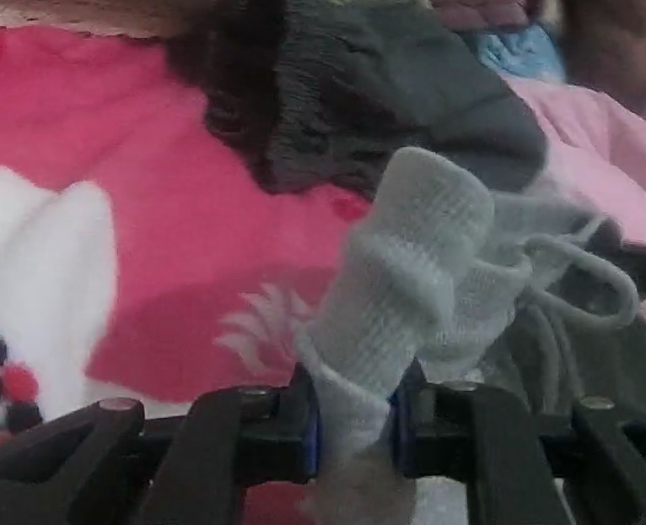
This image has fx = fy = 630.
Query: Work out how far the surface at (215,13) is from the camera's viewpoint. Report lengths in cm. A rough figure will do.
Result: About 35 centimeters
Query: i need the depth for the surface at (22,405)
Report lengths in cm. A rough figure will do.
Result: About 15 centimeters
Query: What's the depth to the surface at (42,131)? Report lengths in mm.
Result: About 242 millimeters
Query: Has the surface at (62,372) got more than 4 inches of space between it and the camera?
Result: Yes
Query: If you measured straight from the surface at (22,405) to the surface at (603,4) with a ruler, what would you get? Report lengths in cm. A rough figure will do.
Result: About 101 centimeters
